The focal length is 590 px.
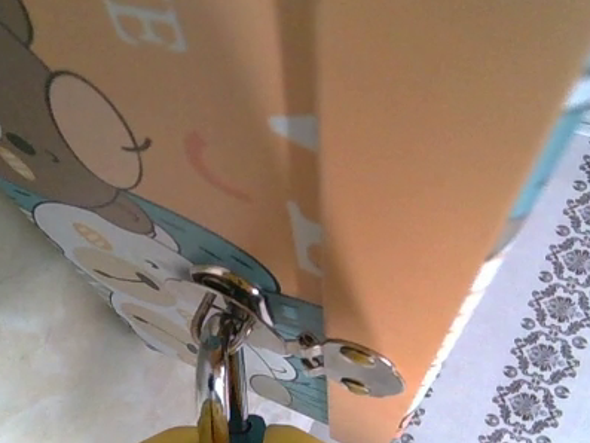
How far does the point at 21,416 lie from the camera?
0.415 ft

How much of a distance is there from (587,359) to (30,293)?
700 mm

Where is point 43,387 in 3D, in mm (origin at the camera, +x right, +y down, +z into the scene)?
(-60, 39, 131)

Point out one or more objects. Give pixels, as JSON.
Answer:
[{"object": "silver shackle", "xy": [222, 360]}]

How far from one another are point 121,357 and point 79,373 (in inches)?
0.78

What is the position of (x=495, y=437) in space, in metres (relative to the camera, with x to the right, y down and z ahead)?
(0.224, 0.244, 0.675)

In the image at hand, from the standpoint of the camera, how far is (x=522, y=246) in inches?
28.95

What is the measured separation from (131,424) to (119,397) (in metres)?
0.02

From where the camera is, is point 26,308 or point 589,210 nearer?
point 26,308

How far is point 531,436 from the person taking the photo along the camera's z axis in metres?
0.67

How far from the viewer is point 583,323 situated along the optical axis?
0.70 m

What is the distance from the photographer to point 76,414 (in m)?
0.15

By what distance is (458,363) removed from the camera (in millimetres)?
705

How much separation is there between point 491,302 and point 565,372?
10.8 centimetres

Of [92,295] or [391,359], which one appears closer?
[391,359]

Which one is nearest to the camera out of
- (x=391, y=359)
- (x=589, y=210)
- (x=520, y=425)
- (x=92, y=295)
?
(x=391, y=359)

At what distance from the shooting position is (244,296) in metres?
0.08

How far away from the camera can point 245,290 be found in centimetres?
7.9
